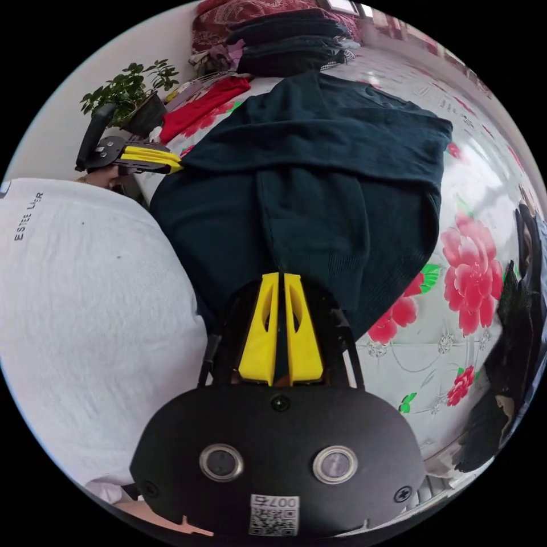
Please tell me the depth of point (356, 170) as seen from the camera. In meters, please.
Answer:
0.227
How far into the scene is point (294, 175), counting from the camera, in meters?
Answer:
0.253
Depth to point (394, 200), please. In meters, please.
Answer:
0.210
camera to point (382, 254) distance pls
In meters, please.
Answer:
0.216
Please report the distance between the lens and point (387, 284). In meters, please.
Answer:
0.211
